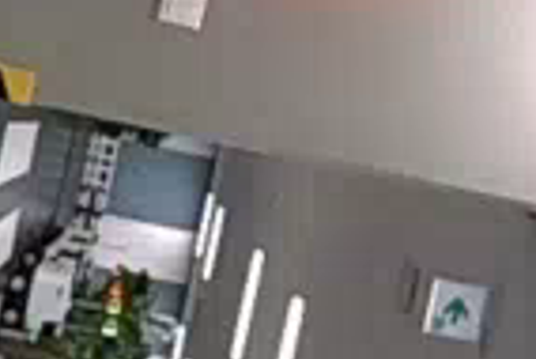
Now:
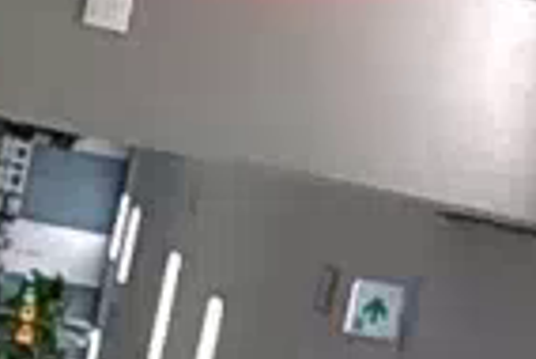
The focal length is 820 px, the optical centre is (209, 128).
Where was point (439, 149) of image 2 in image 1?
[519, 147]
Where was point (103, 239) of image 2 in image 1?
[189, 236]
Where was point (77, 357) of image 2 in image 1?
[162, 351]
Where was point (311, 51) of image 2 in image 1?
[385, 47]
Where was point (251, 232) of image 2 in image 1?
[333, 231]
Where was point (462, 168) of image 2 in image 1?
out of view
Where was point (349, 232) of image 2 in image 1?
[431, 232]
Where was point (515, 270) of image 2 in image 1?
out of view
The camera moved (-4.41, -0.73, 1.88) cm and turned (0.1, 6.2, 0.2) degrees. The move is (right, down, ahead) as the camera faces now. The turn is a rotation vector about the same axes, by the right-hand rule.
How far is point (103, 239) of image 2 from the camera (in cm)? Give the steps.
Same point in image 1: (189, 236)
Lens distortion: small
Without the rotation = (189, 236) rotated by (-0.1, -6.2, -0.2) degrees = (100, 239)
Shift in x = 100 - 103 = -3 px, too small to triangulate
Depth ~ 811.4 cm
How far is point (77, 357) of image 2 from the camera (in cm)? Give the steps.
Same point in image 1: (162, 351)
Lens distortion: small
Without the rotation = (162, 351) rotated by (-0.1, -6.2, -0.2) degrees = (73, 356)
Shift in x = 73 - 77 = -4 px, too small to triangulate
Depth ~ 780.6 cm
